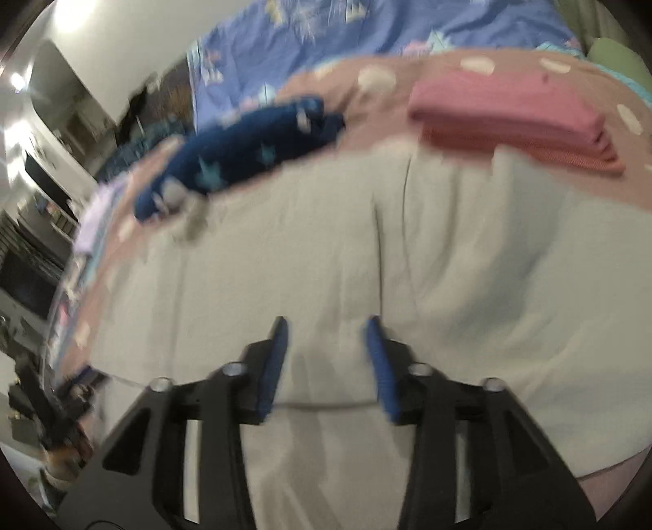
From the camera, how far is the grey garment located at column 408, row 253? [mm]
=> 135
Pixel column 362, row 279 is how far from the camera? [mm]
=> 139
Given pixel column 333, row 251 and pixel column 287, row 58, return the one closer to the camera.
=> pixel column 333, row 251
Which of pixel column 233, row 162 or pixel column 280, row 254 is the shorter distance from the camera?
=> pixel column 280, row 254
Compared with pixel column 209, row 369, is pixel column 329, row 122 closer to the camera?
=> No
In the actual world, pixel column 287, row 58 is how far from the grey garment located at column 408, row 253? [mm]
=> 873
